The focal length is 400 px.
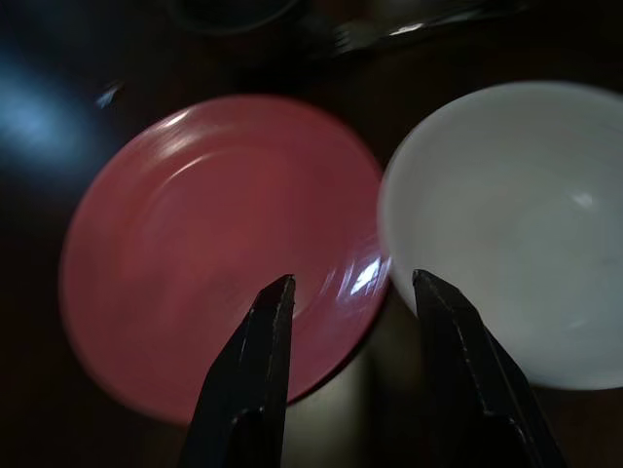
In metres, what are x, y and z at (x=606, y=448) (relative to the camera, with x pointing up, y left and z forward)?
(-0.088, -0.121, 0.167)

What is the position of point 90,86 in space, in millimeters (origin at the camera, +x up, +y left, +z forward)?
(127, 191, 340)

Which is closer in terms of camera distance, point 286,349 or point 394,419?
point 286,349

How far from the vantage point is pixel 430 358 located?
9.0cm

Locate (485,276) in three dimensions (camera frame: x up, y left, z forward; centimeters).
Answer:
(-2.0, -8.5, 20.0)

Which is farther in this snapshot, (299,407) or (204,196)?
(204,196)

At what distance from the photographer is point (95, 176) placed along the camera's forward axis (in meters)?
0.298

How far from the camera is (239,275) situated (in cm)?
23.8

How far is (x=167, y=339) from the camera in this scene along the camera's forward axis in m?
0.230

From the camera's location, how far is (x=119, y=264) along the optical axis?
26.1cm

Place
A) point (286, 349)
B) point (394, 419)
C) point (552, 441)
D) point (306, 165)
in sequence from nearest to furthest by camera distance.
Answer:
point (552, 441)
point (286, 349)
point (394, 419)
point (306, 165)

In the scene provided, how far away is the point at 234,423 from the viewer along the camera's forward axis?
2.53 inches

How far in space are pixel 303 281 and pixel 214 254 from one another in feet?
0.205

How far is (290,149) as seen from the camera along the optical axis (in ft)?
0.862

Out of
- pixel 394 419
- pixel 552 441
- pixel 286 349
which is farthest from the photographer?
pixel 394 419

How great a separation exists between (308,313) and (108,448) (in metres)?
0.126

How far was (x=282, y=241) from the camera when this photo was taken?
0.789 feet

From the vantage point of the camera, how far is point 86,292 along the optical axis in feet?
0.824

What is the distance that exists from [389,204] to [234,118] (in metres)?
0.138

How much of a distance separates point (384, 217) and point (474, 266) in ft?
0.171

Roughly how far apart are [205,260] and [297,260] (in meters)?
0.060

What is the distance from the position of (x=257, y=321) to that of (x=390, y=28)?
27.3 centimetres

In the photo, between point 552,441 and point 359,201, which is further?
point 359,201
